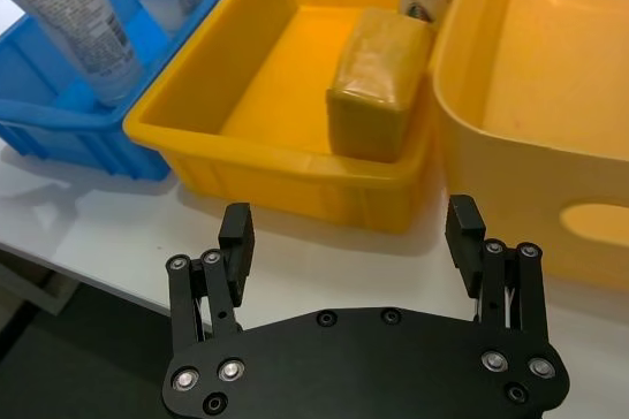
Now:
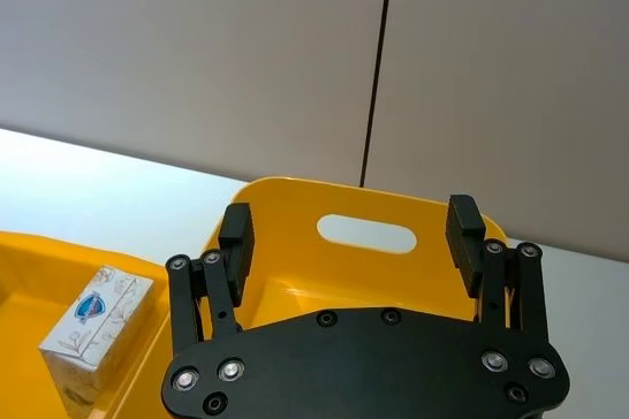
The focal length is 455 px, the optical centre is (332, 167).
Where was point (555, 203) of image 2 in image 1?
out of view
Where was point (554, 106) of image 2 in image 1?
out of view
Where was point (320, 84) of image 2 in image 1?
out of view
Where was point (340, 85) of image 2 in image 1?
out of view
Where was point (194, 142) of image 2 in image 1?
out of view
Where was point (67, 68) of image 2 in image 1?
out of view
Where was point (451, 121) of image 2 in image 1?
out of view
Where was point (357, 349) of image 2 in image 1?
on the gripper
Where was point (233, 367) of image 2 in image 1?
on the gripper
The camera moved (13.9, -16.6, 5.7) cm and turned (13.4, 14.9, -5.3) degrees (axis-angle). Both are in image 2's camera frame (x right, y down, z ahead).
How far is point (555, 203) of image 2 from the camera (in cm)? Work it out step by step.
Same point in image 1: out of view, so can't triangulate
Estimated depth ≈ 42.3 cm
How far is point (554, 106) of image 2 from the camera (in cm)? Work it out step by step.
Same point in image 1: out of view, so can't triangulate
Estimated depth ≈ 36.5 cm
